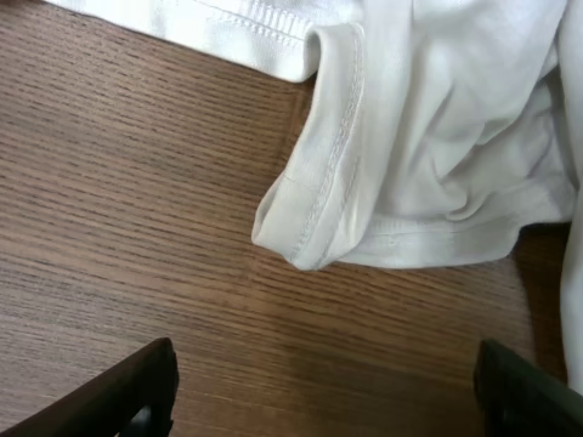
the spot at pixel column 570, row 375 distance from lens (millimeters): 161
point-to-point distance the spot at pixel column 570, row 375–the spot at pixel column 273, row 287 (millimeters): 136
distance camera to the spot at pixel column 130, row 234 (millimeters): 148
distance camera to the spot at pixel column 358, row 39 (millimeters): 129
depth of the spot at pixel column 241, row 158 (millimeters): 142
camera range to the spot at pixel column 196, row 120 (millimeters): 139
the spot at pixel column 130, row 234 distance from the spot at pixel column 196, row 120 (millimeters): 48
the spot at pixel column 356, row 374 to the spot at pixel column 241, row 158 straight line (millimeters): 99
